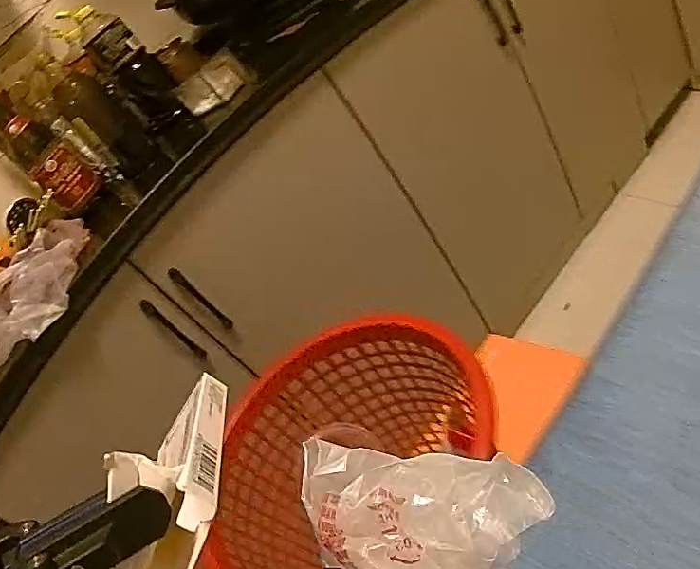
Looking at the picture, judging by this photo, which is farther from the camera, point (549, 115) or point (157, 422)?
point (549, 115)

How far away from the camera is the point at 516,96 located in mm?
1087

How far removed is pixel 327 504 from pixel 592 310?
46.85 inches

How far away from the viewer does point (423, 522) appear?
121 millimetres

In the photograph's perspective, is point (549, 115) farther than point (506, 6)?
Yes

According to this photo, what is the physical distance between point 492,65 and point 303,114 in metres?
0.420

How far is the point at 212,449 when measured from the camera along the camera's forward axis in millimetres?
201

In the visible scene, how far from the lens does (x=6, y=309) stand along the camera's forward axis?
0.642m

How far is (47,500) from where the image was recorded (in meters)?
0.693

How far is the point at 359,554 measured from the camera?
117 mm

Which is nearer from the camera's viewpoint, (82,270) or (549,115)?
(82,270)

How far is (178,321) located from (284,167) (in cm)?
26.1

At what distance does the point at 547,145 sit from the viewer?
1.182 m

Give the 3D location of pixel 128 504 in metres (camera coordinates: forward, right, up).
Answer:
(0.165, -0.071, -0.065)

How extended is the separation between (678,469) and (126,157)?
0.774 metres

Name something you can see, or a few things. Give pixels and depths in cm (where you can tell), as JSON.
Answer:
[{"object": "crumpled clear plastic bag", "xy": [412, 512]}, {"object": "basket", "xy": [364, 389], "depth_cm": 42.0}]

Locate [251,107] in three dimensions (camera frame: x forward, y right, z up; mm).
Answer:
(772, -135, 248)

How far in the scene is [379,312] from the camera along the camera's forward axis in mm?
1002
